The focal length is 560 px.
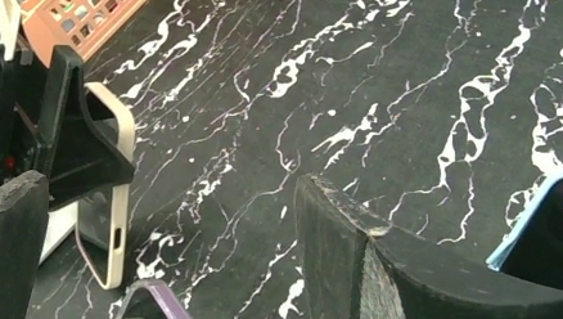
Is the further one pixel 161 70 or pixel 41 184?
pixel 161 70

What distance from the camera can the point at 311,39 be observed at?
0.52 metres

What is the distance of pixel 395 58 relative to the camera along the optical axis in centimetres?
48.3

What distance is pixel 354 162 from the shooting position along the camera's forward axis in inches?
17.29

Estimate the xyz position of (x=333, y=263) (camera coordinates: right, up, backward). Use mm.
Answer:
(10, -20, -114)

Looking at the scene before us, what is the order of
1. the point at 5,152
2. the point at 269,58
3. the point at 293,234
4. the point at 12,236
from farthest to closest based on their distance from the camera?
the point at 269,58
the point at 293,234
the point at 5,152
the point at 12,236

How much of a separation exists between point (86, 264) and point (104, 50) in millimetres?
262

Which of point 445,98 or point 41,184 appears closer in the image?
point 41,184

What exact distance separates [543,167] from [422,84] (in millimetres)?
109

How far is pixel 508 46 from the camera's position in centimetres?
45.8

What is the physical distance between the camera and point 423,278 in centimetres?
8.2

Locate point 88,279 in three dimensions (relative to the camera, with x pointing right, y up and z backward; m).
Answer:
(-0.159, -0.099, -0.448)

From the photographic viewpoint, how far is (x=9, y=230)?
11.3 centimetres

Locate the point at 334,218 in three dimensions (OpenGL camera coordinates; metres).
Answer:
(0.010, -0.011, -0.113)

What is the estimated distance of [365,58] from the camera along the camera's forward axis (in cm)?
49.2

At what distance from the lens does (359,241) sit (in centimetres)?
9.9

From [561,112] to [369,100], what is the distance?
0.435ft

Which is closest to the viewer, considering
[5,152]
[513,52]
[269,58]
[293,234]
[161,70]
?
[5,152]

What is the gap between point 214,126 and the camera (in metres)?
0.50

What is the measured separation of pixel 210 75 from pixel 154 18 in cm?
12.9

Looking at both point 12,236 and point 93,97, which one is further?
point 93,97

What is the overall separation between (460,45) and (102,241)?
32.5 centimetres

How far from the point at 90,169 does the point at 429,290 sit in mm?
280
